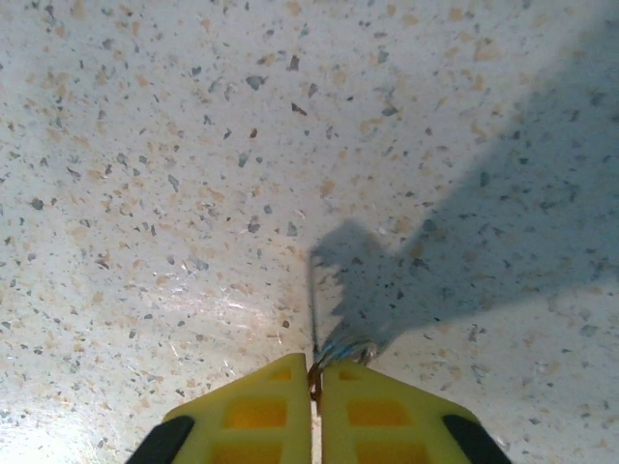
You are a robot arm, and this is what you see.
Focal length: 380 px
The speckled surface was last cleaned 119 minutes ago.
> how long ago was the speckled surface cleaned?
It was last cleaned 119 minutes ago.
> From where this photo was taken, how far away is point (535, 351), in inches?
3.6 inches
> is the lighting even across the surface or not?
No, a large shadow darkens the right side while the lower left is very bright.
> Please identify which of the key seen at (315, 375) and point (234, 367) is nearest the camera.
The key seen at (315, 375)
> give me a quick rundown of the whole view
A pale speckled surface fills the frame, with a big bluish-grey shadow coming in from the right. At the bottom, yellow gripper fingers meet around a thin metallic item with some shiny loops near the tips.
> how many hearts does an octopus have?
An octopus has three hearts.
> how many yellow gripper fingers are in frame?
Two yellow fingers.
